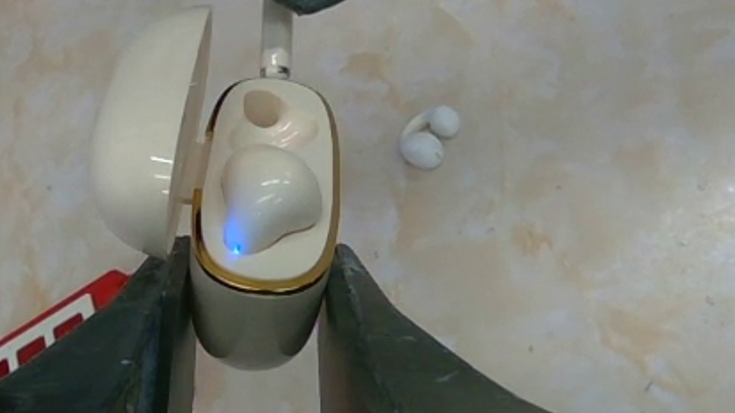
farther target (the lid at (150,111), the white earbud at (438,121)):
the white earbud
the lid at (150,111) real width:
1.5 centimeters
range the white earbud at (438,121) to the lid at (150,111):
22.6 centimeters
